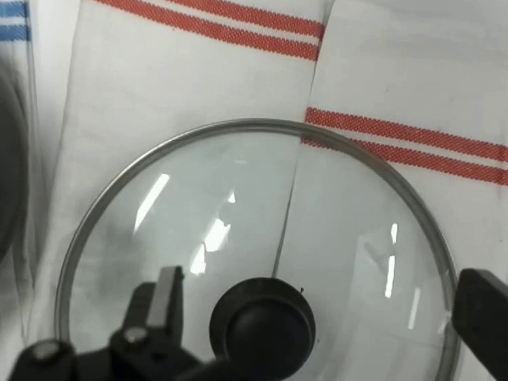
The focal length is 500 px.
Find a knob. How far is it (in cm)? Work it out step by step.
Pixel: (266, 333)
Endpoints: (217, 301), (310, 354)
Apparent size = sqrt((310 - 217)^2 + (354 - 301)^2) = 107 px
Actual size ≈ 5.8 cm
Distance from the camera = focal length * actual size / apparent size = 500 * 5.8 / 107 = 27.1 cm
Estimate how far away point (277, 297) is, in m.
0.266
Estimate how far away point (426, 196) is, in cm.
31.2
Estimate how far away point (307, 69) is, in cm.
30.7
